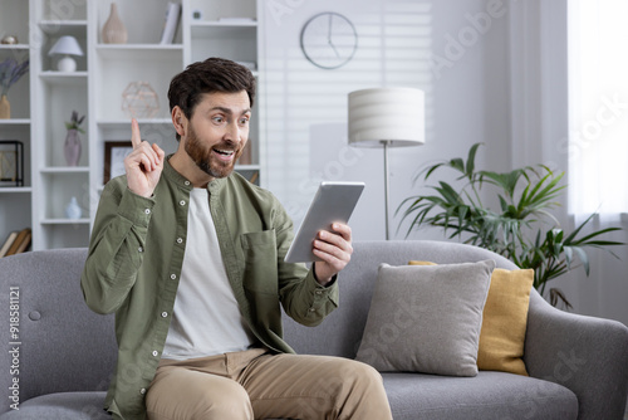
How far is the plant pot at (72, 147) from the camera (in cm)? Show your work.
Opposite edges: (72, 128), (72, 166)
Real size ≈ 21.6 cm
Size in the image = 166 - 128 = 38 px
Focal length ≈ 740 px
Distance from the camera = focal length × real size / size in the image = 740 × 21.6 / 38 = 420.6 cm
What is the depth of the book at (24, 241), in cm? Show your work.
Opposite edges: (28, 228), (22, 252)
Real size ≈ 14.1 cm
Size in the image = √((28 - 22)² + (252 - 228)²) = 25 px
Distance from the camera = focal length × real size / size in the image = 740 × 14.1 / 25 = 417.4 cm
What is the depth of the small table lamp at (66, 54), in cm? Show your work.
Opposite edges: (57, 39), (76, 70)
Real size ≈ 20.2 cm
Size in the image = √((76 - 57)² + (70 - 39)²) = 36 px
Distance from the camera = focal length × real size / size in the image = 740 × 20.2 / 36 = 415.2 cm
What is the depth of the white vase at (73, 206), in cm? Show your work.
Opposite edges: (73, 196), (73, 220)
Real size ≈ 13.3 cm
Size in the image = 220 - 196 = 24 px
Distance from the camera = focal length × real size / size in the image = 740 × 13.3 / 24 = 410.1 cm
